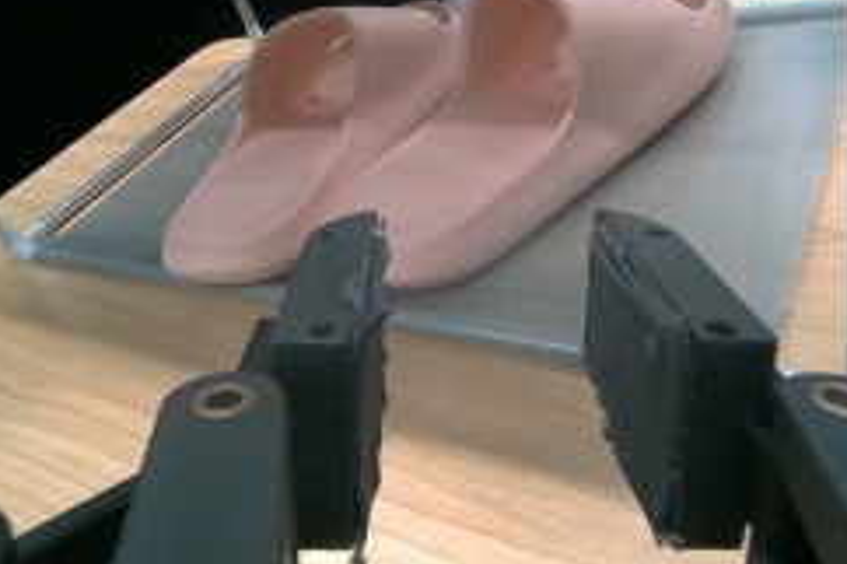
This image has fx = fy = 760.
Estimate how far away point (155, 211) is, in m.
0.470
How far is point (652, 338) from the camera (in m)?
0.079
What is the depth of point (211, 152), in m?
0.512
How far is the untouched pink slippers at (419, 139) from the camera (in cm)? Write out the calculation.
Actual size ≈ 26.4 cm
Edges: (197, 183), (712, 82)
Size in pixels = √((712 - 197)² + (183 - 82)²) = 525 px
Depth = focal length · actual size / size in pixels = 760 · 26.4 / 525 = 38.2 cm
